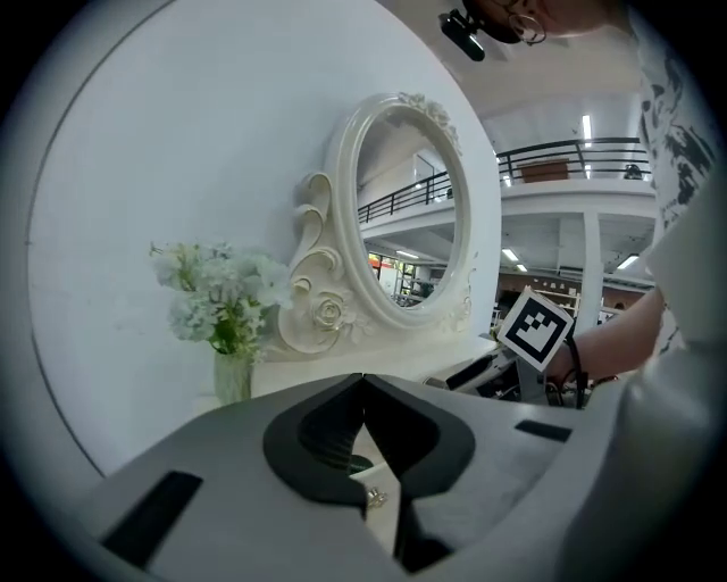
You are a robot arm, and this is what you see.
(1) What distance is the point at (275, 268) from the camera at in centimeters? Leave out the unit.
Solution: 17.4
(2) between the point at (308, 297) and the point at (466, 398) which is further from camera
Solution: point at (308, 297)
(3) Range to the point at (297, 370) in centimeters? Leave out the unit.
Solution: 26.2
